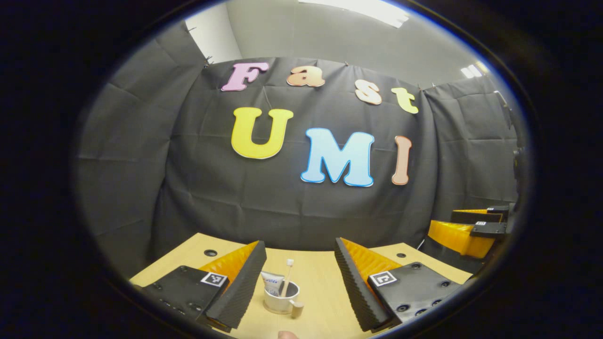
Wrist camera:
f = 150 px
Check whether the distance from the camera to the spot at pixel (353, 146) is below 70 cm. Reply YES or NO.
NO.
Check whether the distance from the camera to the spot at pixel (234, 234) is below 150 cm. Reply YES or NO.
YES.
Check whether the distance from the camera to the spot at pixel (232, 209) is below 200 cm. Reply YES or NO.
YES.
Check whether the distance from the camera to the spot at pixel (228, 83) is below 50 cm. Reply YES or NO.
NO.
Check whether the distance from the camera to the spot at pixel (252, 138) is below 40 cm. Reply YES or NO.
NO.
